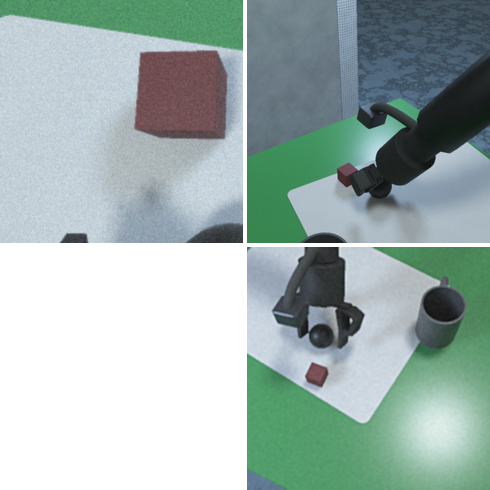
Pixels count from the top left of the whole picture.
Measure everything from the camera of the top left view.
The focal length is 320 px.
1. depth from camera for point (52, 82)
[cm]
14.9 cm
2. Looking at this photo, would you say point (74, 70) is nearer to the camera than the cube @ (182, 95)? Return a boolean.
false
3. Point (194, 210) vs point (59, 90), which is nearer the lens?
point (194, 210)
